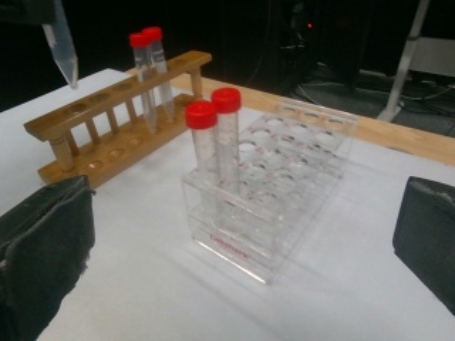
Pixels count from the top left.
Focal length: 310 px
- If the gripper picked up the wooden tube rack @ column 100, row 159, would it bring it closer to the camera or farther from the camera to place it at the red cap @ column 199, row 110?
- Closer
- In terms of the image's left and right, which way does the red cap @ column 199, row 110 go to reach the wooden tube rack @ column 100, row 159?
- Left
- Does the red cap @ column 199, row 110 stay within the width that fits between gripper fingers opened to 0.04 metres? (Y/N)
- Y
